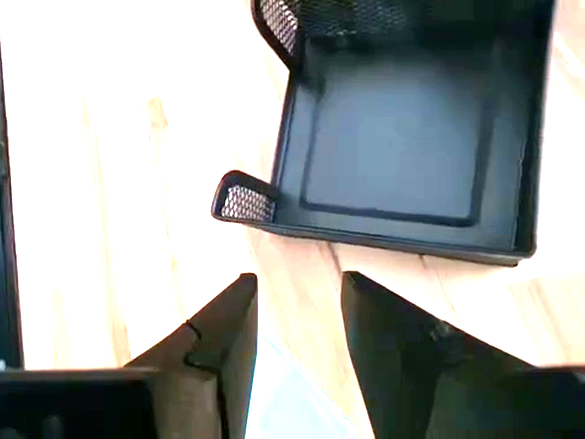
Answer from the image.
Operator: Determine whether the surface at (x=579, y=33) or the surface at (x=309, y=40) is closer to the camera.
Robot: Of the surface at (x=579, y=33) and the surface at (x=309, y=40), the lower depth value goes to the surface at (x=579, y=33).
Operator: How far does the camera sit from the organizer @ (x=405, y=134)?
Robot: The camera is separated from the organizer @ (x=405, y=134) by 17.5 centimetres.
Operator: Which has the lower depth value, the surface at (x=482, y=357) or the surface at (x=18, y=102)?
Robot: Measured from the camera, the closer of the surface at (x=482, y=357) and the surface at (x=18, y=102) is the surface at (x=482, y=357).
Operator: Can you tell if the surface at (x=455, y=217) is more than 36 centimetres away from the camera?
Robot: No.
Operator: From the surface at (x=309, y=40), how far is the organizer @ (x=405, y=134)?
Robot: The actual distance between the surface at (x=309, y=40) and the organizer @ (x=405, y=134) is close to 7.2 centimetres.
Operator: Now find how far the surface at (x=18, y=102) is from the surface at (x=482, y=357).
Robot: The surface at (x=18, y=102) lies at a distance from the surface at (x=482, y=357) of about 36.6 centimetres.
